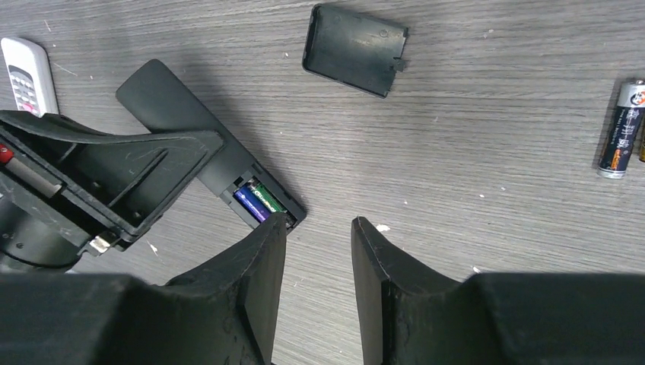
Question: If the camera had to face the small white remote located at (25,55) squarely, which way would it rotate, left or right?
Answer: Left

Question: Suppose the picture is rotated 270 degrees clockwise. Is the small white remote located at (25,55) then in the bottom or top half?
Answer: Bottom

